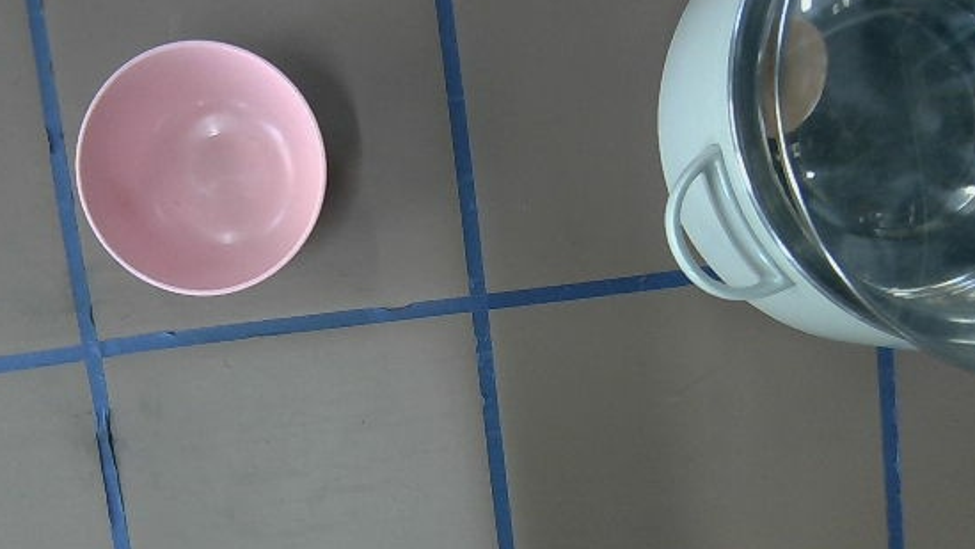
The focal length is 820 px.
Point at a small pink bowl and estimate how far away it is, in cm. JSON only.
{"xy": [203, 162], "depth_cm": 48.5}
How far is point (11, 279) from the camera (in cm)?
50.3
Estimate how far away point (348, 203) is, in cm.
49.3
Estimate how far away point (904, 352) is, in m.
0.494
